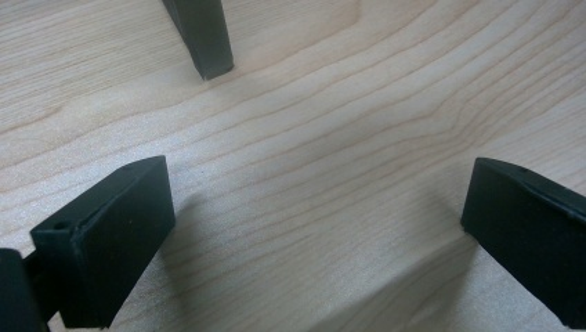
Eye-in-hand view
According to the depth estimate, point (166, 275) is 0.103 m from the camera.
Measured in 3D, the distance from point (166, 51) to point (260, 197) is 0.098 m.
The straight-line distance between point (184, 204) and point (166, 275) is 0.033 m.
